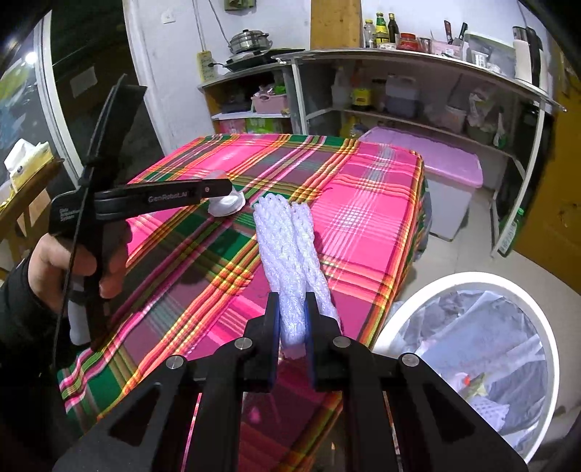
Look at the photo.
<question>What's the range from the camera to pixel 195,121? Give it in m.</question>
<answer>It's 1.206 metres away.</answer>
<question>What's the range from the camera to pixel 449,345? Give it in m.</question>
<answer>It's 0.214 metres away.</answer>
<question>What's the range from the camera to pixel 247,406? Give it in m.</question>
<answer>It's 0.109 metres away.</answer>
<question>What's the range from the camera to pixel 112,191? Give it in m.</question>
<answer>It's 0.104 metres away.</answer>
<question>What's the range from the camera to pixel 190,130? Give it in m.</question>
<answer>It's 1.221 metres away.</answer>
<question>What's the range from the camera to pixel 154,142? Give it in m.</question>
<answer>It's 2.290 metres away.</answer>
